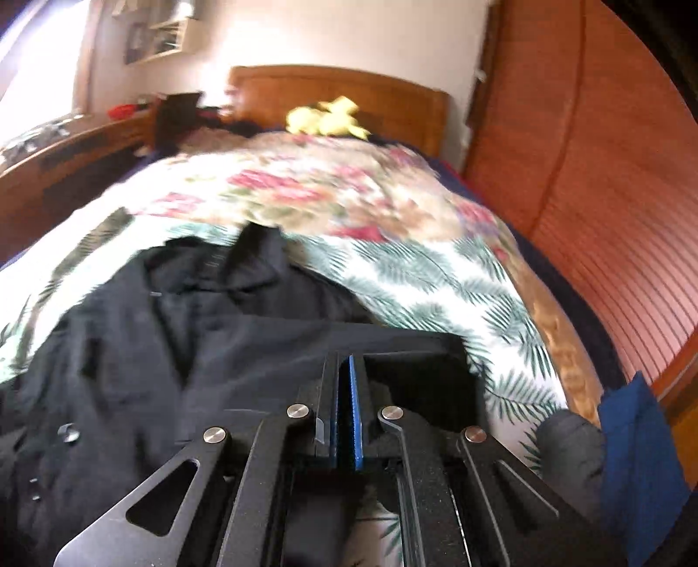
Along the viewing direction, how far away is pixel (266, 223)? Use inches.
~22.2 inches
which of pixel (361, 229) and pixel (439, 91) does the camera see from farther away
Pixel (439, 91)
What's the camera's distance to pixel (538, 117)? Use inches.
~25.3 inches
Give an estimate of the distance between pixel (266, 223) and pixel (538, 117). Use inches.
~40.7 inches
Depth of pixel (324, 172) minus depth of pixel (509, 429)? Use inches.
~29.1 inches
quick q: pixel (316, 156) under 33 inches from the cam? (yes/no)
No
